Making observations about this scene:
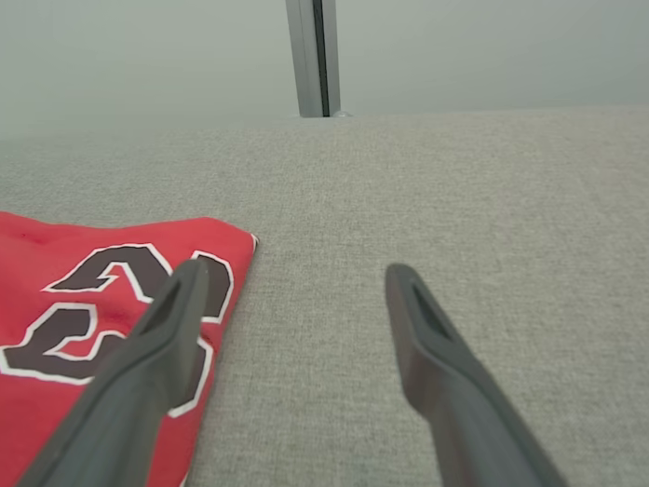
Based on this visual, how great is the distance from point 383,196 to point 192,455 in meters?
0.176

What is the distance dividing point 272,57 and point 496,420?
0.665 metres

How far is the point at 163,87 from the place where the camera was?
703 millimetres

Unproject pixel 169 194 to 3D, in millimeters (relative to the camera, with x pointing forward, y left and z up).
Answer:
(298, 103, 33)

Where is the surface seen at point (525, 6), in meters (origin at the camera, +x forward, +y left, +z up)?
(0.592, -0.257, 0.303)

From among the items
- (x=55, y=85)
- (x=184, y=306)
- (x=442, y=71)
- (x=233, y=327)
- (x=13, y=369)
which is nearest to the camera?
(x=184, y=306)

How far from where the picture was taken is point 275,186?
295mm

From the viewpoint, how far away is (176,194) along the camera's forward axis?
0.976ft

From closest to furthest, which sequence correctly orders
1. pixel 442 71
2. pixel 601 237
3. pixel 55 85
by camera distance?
1. pixel 601 237
2. pixel 442 71
3. pixel 55 85

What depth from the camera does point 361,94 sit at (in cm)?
68.9

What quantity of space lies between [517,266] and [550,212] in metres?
0.053

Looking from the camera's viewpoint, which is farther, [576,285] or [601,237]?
[601,237]

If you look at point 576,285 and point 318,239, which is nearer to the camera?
point 576,285

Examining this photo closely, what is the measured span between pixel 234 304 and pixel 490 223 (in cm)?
14.0

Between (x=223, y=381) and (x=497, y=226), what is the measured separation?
159mm

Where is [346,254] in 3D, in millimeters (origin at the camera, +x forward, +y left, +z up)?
(233, -11, -5)

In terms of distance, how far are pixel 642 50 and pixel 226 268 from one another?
660mm

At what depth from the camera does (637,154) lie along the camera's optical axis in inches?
11.87

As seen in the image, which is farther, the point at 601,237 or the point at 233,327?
the point at 601,237

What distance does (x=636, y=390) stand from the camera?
166 mm

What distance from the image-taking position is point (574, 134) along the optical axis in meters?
0.333

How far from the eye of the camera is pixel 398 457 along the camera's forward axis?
0.154 m

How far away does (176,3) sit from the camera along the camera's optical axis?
627mm
